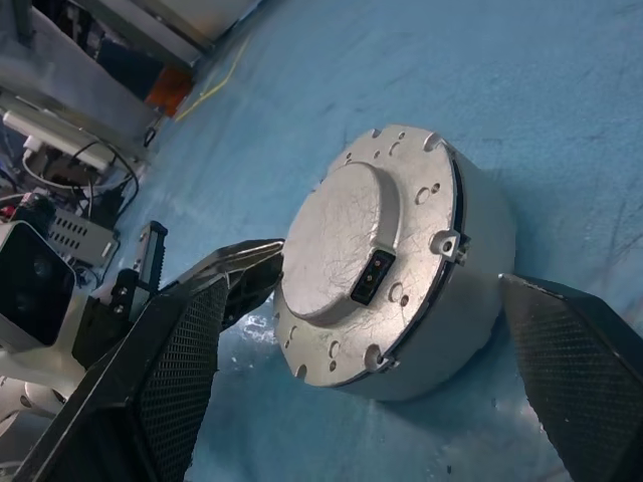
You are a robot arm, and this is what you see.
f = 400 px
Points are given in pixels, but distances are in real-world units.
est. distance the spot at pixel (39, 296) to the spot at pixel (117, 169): 75.0 cm
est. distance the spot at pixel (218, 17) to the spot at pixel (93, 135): 34.6 cm
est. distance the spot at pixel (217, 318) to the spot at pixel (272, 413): 12.8 cm
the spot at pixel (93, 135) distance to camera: 80.3 cm
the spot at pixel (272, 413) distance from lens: 20.0 cm
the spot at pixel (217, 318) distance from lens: 9.2 cm
